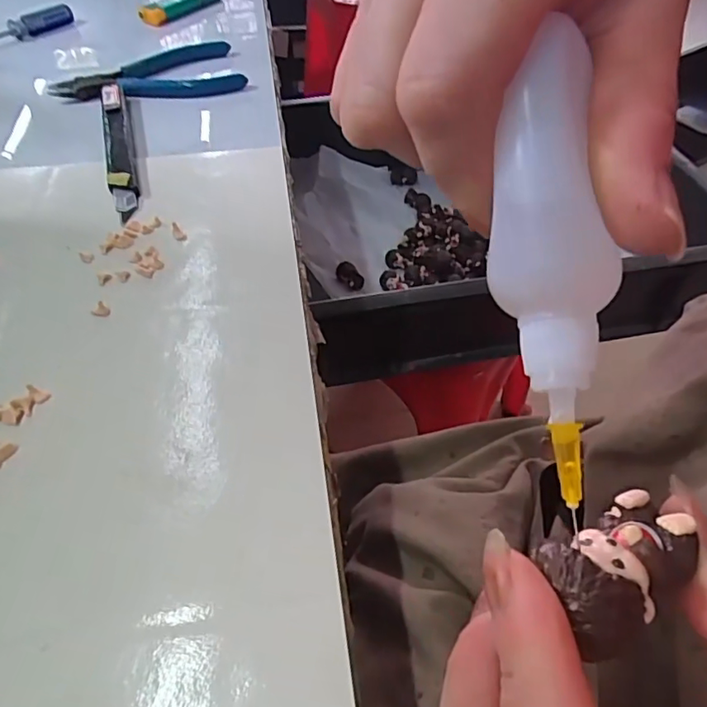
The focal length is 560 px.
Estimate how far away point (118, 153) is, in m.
0.325
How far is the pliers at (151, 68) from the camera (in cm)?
38.7
